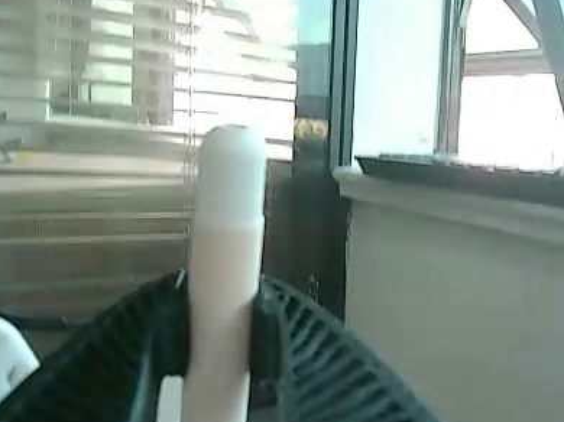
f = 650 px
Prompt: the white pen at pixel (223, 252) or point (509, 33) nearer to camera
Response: white pen at pixel (223, 252)

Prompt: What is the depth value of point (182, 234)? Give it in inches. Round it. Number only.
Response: 28

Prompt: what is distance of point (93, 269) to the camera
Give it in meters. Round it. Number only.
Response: 0.67

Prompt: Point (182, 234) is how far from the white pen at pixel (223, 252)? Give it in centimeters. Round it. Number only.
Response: 61

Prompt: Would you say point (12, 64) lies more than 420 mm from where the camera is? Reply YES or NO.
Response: YES.

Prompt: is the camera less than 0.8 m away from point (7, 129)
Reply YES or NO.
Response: YES.

